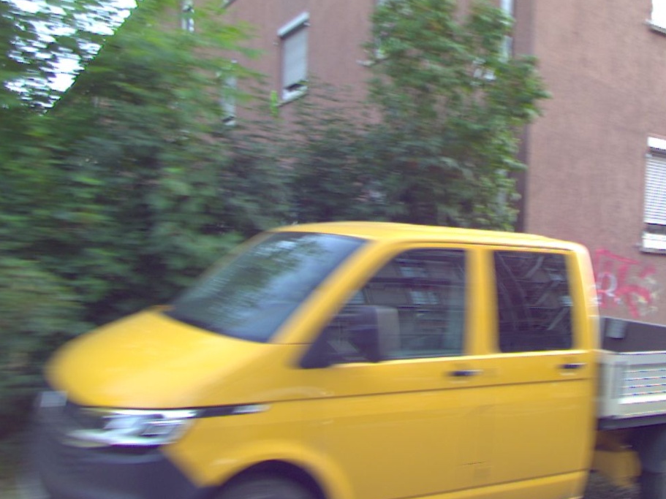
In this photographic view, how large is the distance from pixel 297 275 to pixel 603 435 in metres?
2.83

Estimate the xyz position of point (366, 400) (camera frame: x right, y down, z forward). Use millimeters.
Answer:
(173, 742, 3614)

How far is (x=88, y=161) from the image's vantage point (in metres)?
6.54

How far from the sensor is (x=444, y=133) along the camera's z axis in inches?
268

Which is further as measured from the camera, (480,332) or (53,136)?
(53,136)

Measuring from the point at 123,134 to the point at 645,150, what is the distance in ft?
22.3

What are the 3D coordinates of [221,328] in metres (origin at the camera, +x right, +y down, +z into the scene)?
(-0.52, 0.36, 3.39)

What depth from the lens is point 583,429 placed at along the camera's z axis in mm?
4519

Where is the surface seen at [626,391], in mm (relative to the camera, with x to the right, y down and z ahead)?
(1926, 892, 4608)

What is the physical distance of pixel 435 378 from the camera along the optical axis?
12.7ft

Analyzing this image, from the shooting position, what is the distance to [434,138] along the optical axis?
695cm

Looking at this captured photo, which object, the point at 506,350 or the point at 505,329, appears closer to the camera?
the point at 506,350

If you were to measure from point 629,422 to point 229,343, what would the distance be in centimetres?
318

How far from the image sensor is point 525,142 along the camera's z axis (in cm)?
828

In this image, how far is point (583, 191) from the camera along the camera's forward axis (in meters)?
8.76

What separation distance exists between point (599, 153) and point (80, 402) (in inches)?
288

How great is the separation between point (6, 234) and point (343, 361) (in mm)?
3458

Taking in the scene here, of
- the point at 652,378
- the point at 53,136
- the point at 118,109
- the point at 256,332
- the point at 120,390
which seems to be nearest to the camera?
the point at 120,390

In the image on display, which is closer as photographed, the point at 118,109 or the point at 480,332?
the point at 480,332

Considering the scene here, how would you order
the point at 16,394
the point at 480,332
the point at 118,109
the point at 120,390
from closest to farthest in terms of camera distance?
the point at 120,390
the point at 480,332
the point at 16,394
the point at 118,109

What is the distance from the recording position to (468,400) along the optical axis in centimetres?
397

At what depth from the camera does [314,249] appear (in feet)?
12.7

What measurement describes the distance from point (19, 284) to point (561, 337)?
11.0ft
